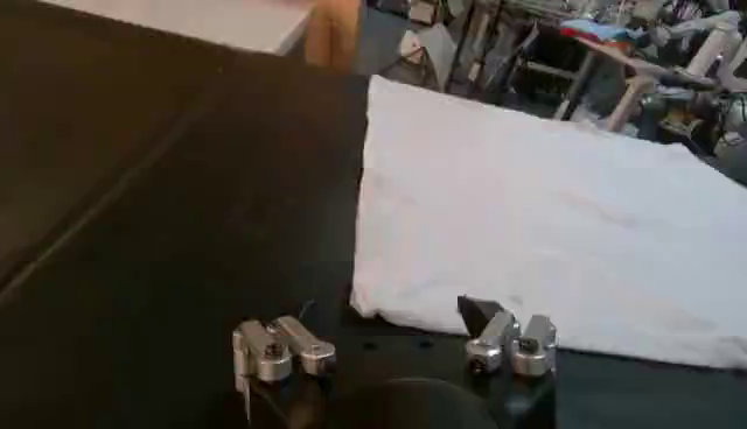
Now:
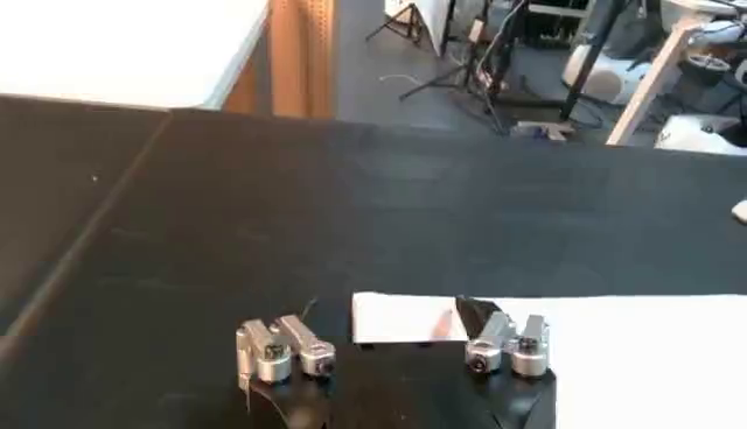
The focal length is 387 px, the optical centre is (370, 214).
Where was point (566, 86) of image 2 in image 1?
hidden
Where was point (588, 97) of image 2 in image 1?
hidden
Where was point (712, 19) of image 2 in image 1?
[656, 80]
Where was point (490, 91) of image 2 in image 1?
hidden
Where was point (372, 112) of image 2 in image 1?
hidden
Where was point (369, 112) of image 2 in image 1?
hidden
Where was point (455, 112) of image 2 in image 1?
hidden
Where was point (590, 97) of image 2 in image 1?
hidden
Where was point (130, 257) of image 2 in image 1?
[243, 100]
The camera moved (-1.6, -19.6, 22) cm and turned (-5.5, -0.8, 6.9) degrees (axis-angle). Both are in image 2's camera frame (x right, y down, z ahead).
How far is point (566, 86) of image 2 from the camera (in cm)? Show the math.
Same point in image 1: hidden, so can't triangulate
Depth ~ 270.9 cm
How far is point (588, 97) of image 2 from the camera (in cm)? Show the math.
Same point in image 1: hidden, so can't triangulate
Depth ~ 252.7 cm
